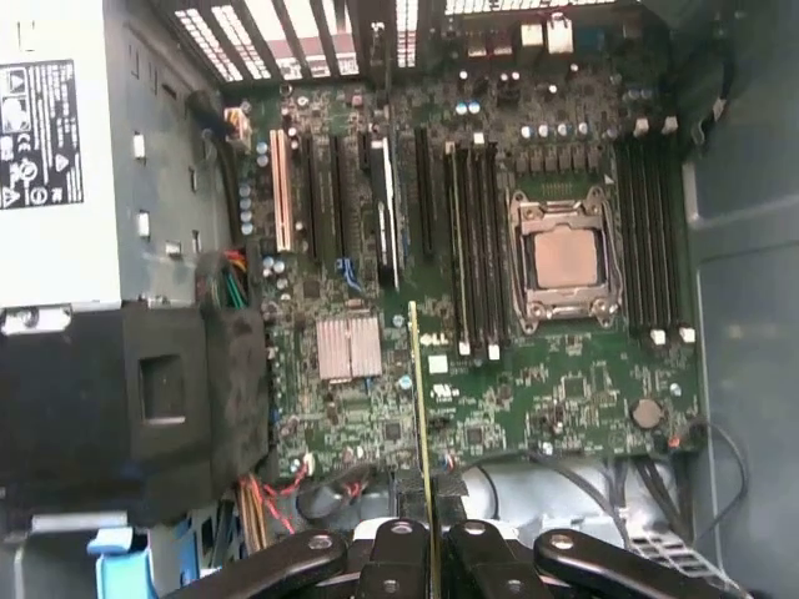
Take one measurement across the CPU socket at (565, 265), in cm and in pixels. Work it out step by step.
True span ≈ 8.5 cm
Opposite edges: (562, 200), (569, 318)
Span in pixels = √((569 - 562)² + (318 - 200)²) = 118 px
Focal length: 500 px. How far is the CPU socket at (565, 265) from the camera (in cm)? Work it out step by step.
Depth = focal length × true span / span in pixels = 500 × 8.5 / 118 = 36.0 cm
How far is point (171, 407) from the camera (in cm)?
23.0
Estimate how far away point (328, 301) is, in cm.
36.0
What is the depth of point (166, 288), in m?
0.26
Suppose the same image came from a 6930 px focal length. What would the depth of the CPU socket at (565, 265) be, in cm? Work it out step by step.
Depth = focal length × true span / span in pixels = 6930 × 8.5 / 118 = 499.2 cm
